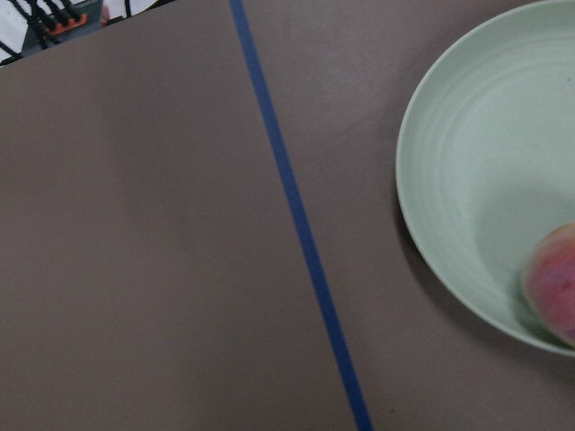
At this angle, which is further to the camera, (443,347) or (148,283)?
(148,283)

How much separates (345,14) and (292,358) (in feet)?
0.843

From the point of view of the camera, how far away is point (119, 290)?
0.319 m

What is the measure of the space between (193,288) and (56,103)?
0.636 feet

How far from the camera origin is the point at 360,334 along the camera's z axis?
0.286 meters

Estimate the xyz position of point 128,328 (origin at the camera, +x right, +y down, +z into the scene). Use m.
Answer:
(-0.120, 0.085, 0.315)

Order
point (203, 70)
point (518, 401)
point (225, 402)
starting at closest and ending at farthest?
point (518, 401) < point (225, 402) < point (203, 70)

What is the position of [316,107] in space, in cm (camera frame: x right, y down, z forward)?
(2.2, -8.1, 31.4)

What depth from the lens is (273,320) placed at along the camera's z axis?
0.971ft

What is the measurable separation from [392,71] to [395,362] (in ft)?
0.682

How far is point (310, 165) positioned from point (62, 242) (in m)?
0.205

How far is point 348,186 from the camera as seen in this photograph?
300 millimetres

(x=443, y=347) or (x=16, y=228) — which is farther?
(x=16, y=228)

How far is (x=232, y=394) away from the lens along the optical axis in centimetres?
29.6

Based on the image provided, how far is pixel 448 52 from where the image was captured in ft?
0.882

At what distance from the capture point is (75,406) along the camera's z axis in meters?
0.314

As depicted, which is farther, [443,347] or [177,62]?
[177,62]

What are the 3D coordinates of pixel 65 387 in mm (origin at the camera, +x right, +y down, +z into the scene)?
(-169, 132, 317)

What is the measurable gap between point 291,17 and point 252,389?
0.923 ft

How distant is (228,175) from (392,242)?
129 millimetres

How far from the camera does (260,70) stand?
1.072ft

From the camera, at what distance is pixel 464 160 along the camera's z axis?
29.3 cm

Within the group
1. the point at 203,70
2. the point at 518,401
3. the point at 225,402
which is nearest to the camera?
the point at 518,401
